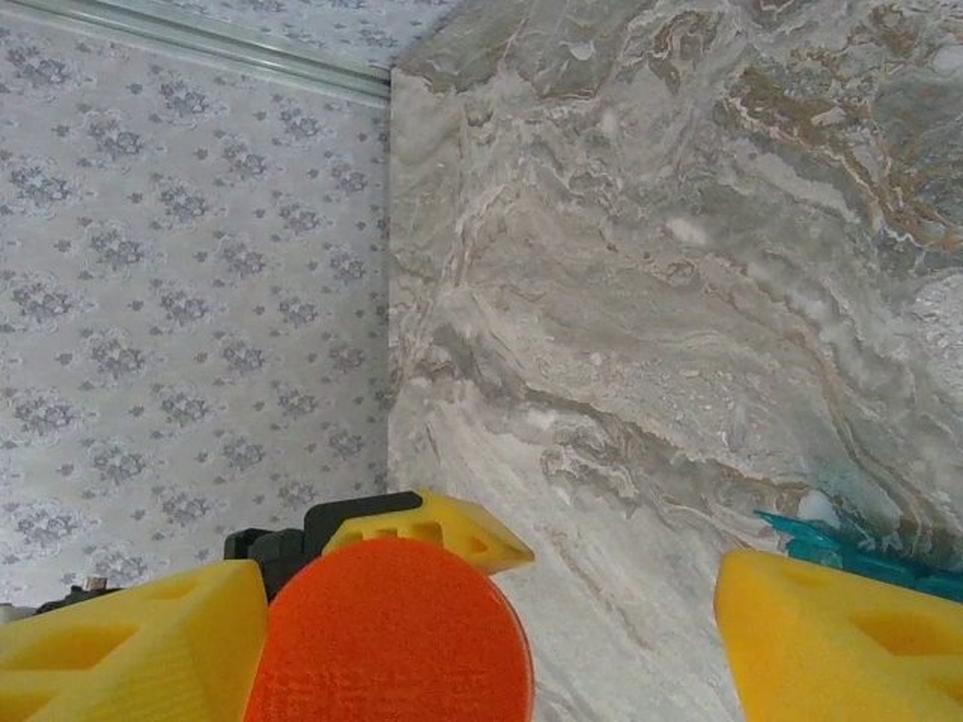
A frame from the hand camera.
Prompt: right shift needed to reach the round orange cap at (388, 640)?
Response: no

